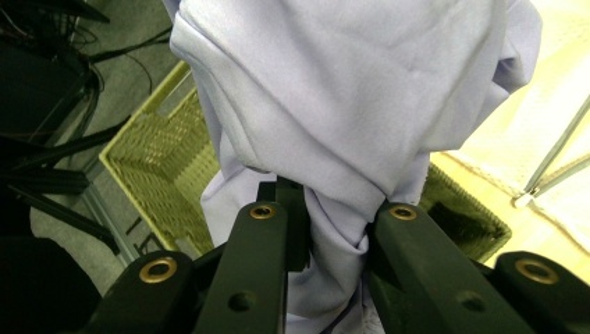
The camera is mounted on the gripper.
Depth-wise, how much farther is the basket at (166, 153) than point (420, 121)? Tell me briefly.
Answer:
By about 40.3 cm.
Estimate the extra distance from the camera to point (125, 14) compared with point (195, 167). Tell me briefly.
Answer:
Around 96.8 cm deeper.
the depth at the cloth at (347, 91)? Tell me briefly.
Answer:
7.6 cm from the camera.
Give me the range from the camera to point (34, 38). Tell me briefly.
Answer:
I'd say 140.4 cm.
